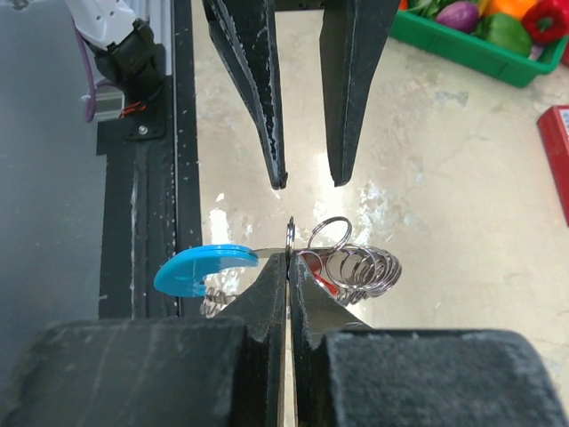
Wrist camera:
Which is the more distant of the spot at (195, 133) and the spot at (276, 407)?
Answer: the spot at (195, 133)
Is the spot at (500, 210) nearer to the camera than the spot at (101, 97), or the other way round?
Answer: the spot at (500, 210)
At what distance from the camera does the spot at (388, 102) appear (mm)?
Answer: 594 mm
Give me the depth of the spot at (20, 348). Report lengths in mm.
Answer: 481 mm
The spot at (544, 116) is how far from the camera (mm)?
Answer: 551 mm
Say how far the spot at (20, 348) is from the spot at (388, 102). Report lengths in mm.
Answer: 672 mm
